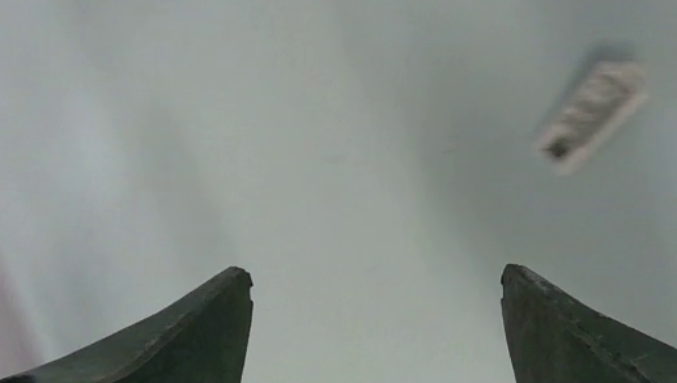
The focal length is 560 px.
Input: The point at [127, 344] or the point at [247, 215], which one's closer? Reply in plain English.
Output: Comparing the point at [247, 215] and the point at [127, 344], the smaller distance from the camera belongs to the point at [127, 344].
Input: Is the point at [637, 20] or the point at [379, 190] the nearer one? Reply in plain English.
Output: Of the point at [637, 20] and the point at [379, 190], the lower depth value goes to the point at [637, 20].
Input: Would you say the point at [357, 215] or the point at [68, 111] is farther from the camera? Reply in plain English.
Output: As for the point at [357, 215] and the point at [68, 111], the farther away is the point at [68, 111].
Input: distance the point at [379, 190] and the point at [357, 215]
(Unit: m) Reply in plain English.
Output: The distance separating the point at [379, 190] and the point at [357, 215] is roughly 0.026 meters.
Input: How far is the point at [676, 294] from the point at [127, 344]? (Unit: m) Reply in plain English.
Output: The estimated distance from the point at [127, 344] to the point at [676, 294] is 0.245 meters.
Input: What's the straight distance from the point at [637, 20] over to the point at [68, 111]? (Unit: m) Reply in plain English.
Output: The real-world distance between the point at [637, 20] and the point at [68, 111] is approximately 0.517 meters.
